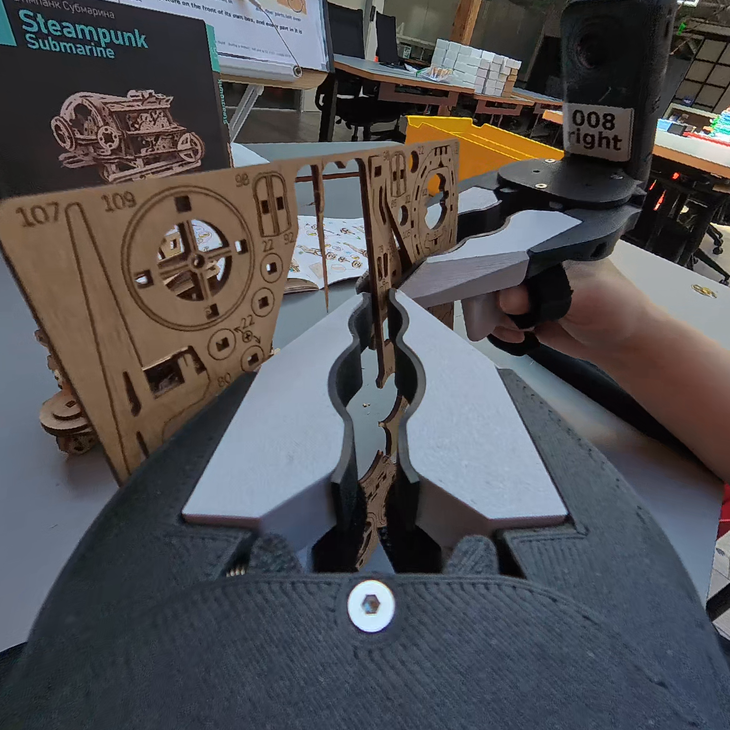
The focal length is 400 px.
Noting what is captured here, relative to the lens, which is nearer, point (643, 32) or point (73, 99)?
point (643, 32)

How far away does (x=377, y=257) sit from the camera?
0.136 metres

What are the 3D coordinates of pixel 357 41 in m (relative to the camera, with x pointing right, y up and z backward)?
(-0.049, 2.432, -2.773)

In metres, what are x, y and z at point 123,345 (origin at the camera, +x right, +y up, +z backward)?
(-0.045, 0.004, -0.077)

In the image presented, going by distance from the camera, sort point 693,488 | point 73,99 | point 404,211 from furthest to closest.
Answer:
point 73,99
point 693,488
point 404,211

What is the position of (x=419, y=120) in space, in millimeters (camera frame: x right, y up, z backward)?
(94, 410, -623)

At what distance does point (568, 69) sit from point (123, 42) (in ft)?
1.168

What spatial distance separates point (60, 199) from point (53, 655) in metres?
0.063

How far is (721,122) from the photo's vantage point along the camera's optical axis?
4433 mm

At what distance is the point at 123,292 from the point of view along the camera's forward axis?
74mm

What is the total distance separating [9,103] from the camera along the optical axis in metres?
0.294

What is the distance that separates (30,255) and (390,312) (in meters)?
0.086

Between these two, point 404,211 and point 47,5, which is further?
point 47,5

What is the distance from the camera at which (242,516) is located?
6.8cm

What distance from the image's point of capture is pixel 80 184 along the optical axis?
343 millimetres

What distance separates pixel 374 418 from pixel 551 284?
0.139 m

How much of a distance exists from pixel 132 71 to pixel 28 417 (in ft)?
0.993

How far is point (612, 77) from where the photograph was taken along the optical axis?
17.0cm

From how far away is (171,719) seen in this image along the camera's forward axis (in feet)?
0.151

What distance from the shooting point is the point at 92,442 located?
215 mm

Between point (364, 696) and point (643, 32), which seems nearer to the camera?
point (364, 696)

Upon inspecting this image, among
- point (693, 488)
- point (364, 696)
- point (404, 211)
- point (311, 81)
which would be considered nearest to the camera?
point (364, 696)

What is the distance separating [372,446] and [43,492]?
6.50 inches
